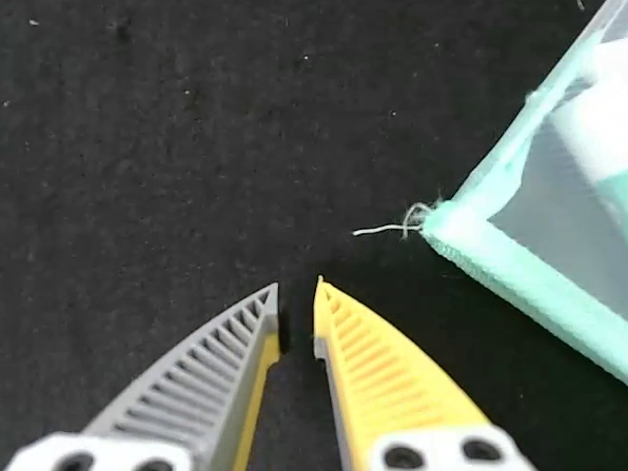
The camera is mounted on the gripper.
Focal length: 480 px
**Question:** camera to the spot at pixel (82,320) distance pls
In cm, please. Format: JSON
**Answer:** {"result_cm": 14.6}

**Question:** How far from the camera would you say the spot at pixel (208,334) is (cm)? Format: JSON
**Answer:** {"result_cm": 10.5}

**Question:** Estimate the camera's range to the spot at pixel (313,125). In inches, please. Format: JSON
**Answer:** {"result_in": 5.6}

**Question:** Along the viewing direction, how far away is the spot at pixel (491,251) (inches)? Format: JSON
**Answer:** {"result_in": 4.6}

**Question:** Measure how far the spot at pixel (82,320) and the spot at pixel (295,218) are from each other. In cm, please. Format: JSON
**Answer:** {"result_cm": 7.2}

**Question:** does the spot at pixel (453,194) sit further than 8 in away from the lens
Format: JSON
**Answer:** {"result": false}

